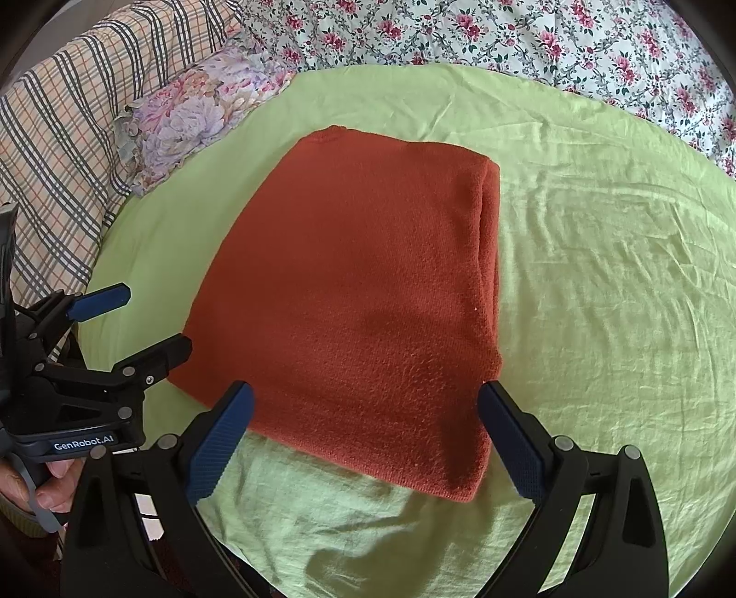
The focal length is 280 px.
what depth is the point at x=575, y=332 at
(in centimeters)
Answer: About 15.9 cm.
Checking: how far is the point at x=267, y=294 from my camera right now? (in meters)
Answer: About 0.185 m.
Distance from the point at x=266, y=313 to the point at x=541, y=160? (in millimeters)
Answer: About 349 mm.
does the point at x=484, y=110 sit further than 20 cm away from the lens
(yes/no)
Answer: Yes.
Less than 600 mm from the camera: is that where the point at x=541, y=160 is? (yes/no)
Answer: Yes.
